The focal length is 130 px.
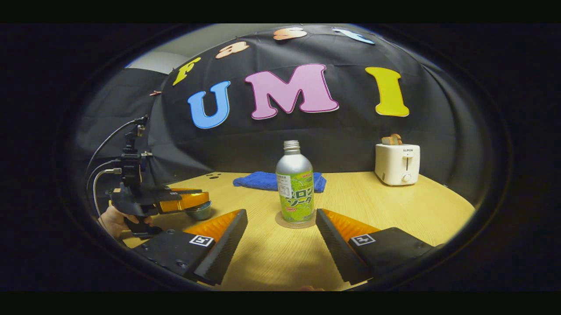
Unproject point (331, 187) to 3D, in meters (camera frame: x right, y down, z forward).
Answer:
(0.171, 0.075, 0.422)

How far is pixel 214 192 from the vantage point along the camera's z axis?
45.2 centimetres

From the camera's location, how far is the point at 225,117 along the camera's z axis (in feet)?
1.738

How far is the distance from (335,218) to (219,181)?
0.576 m

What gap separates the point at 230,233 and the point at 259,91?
1.843 feet

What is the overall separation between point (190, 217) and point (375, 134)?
0.747 meters

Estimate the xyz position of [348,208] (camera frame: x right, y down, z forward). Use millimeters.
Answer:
(165, 113, 276)

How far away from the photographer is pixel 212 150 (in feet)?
2.143

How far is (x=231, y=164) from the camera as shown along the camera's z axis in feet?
2.216

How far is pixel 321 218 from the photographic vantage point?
121 mm

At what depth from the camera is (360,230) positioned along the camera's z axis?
0.275ft

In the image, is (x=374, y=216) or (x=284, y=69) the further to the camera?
(x=284, y=69)

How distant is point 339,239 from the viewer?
77mm

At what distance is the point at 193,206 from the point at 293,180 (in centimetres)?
24.4

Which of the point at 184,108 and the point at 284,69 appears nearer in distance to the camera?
the point at 284,69

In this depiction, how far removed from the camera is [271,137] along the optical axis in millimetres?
557

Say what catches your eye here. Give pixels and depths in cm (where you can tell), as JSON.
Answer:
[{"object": "table", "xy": [394, 210]}, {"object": "cream-white toaster", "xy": [397, 164]}, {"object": "deep blue towel", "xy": [261, 180], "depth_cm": 49.5}, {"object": "pale brown coaster", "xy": [293, 225], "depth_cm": 24.2}]

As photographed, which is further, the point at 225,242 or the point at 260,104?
the point at 260,104
